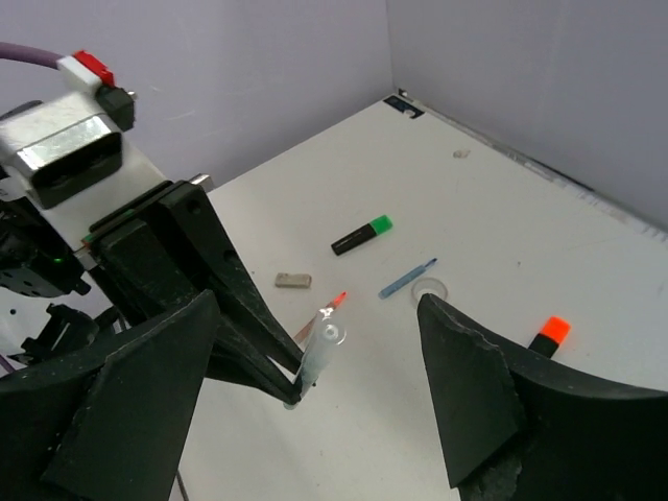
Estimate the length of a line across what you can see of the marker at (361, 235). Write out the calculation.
Real span ≈ 10.6 cm
Endpoints: (333, 250), (390, 220)
Span in the image = √((390 − 333)² + (250 − 220)²) = 64 px
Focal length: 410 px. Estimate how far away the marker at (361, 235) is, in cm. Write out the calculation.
Distance from the camera = focal length × real span / span in the image = 410 × 10.6 / 64 = 67.9 cm
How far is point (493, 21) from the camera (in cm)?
66.1
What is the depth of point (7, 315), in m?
0.446
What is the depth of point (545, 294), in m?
0.554
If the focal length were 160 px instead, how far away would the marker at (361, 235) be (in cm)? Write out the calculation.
Distance from the camera = focal length × real span / span in the image = 160 × 10.6 / 64 = 26.5 cm
